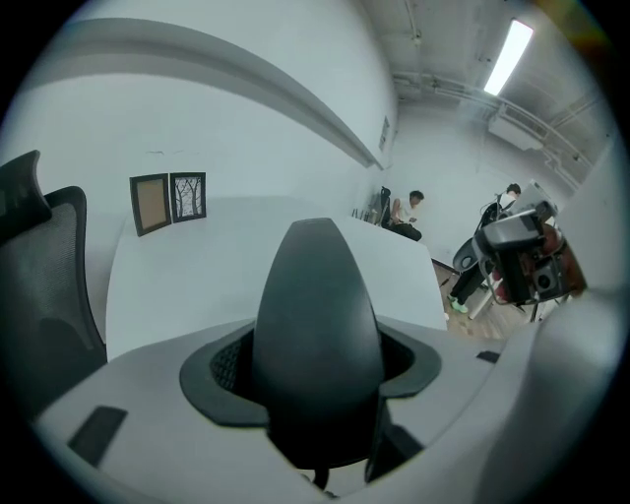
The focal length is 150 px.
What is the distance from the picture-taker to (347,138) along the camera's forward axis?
135.4 cm

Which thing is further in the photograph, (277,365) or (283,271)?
(283,271)

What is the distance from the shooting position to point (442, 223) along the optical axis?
2.351 metres

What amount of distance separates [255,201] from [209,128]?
0.425m

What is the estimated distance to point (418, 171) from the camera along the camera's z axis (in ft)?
7.608

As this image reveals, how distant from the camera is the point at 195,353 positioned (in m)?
0.052

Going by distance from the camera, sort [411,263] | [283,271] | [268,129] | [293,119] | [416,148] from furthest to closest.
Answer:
[416,148] > [293,119] > [268,129] > [411,263] > [283,271]

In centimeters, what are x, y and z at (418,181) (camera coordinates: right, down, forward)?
(199.7, -133.1, 237.6)

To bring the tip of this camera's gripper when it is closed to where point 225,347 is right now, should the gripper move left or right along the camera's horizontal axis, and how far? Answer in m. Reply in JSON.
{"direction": "left", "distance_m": 0.054}

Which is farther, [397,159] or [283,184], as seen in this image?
[397,159]

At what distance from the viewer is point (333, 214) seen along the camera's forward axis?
2.646 feet

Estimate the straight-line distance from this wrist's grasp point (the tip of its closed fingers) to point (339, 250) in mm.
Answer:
54

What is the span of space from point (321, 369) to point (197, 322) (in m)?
0.174

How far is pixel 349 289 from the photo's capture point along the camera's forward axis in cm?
9.1

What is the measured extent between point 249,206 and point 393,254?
62.8cm

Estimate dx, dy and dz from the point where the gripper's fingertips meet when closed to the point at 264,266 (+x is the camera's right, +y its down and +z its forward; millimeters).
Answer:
(-109, -22, 174)

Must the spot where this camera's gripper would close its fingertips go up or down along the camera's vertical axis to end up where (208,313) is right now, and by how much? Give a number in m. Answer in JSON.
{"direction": "down", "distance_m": 0.030}

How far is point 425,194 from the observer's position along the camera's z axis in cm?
237.8

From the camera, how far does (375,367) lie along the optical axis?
61 millimetres

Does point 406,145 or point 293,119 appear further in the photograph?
point 406,145

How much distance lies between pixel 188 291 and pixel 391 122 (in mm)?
3266

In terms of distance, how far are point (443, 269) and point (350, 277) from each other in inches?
140.19

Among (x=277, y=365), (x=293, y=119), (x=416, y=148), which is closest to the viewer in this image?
(x=277, y=365)

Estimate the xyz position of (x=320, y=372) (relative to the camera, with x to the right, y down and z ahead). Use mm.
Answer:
(2, 60, 60)

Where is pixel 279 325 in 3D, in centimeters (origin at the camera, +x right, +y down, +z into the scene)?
(-2.1, 4.3, 7.9)

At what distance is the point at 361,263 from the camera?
373 mm

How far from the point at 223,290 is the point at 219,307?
0.109ft
